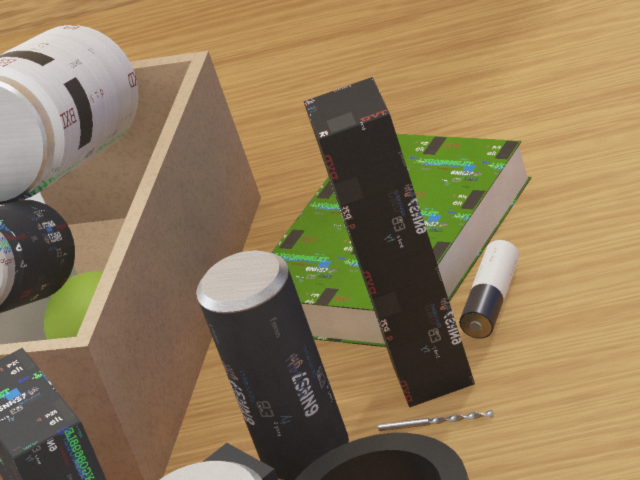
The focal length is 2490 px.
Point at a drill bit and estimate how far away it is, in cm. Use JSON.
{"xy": [432, 421], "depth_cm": 144.0}
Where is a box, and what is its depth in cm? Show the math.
Location: (390, 240)
Opposite edges: (355, 254), (426, 230)
Apparent size = sqrt((426 - 355)**2 + (254 - 230)**2) = 75 px
Physical size ~ 4.2 cm
Depth = focal length * physical size / apparent size = 2490 * 4.2 / 75 = 139.4 cm
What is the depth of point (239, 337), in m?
1.37
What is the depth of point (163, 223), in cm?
151.5
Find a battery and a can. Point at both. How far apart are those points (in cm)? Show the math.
Battery: pixel (489, 289), depth ~ 149.8 cm
Can: pixel (271, 360), depth ~ 137.9 cm
Offset across the image ~ 13.4 cm
Depth offset = 149.8 - 137.9 = 11.9 cm
Straight-line distance = sqrt(offset across the image**2 + depth offset**2) = sqrt(13.4**2 + 11.9**2) = 17.9 cm
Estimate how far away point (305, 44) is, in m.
1.84
